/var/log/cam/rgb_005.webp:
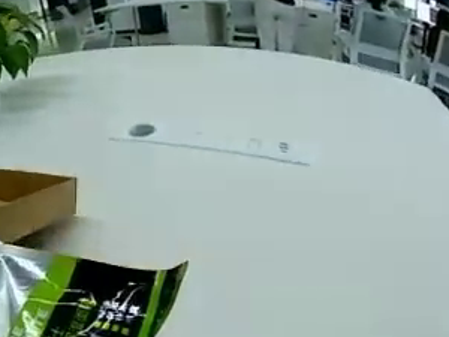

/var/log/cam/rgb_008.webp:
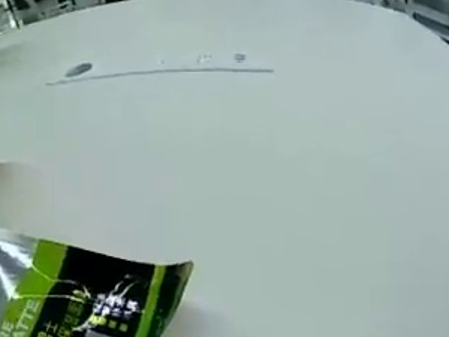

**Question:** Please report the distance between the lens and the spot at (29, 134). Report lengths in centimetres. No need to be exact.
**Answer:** 27

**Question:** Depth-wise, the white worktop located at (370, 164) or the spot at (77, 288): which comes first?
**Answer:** spot at (77, 288)

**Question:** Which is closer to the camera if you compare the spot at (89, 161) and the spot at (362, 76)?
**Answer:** spot at (89, 161)

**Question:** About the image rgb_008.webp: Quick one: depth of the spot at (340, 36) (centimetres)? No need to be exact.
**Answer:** 46

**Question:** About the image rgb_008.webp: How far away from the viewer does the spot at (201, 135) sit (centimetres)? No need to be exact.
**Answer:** 24

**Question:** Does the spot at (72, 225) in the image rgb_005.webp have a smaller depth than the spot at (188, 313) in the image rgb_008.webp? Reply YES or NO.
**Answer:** NO.

